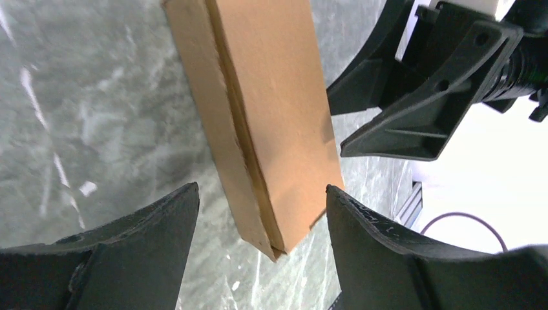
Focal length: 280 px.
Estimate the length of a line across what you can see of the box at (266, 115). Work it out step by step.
Actual size ≈ 9.9 cm
Endpoints: (206, 135), (326, 96)
Size in the image = √((326 - 206)² + (135 - 96)²) = 126 px
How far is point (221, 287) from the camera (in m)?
0.222
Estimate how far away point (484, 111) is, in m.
0.546
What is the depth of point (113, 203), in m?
0.159
